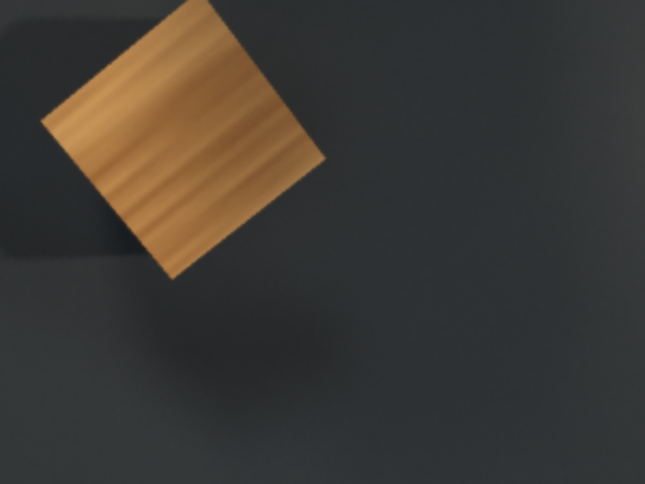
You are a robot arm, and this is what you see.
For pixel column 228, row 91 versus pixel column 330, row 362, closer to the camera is pixel column 228, row 91.
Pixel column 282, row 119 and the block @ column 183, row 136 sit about 15 mm from each other.
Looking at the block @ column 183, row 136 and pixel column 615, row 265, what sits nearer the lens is the block @ column 183, row 136.
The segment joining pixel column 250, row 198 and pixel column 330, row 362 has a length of 47 mm.
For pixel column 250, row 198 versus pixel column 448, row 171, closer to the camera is pixel column 250, row 198.
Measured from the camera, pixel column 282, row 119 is 123 mm away.
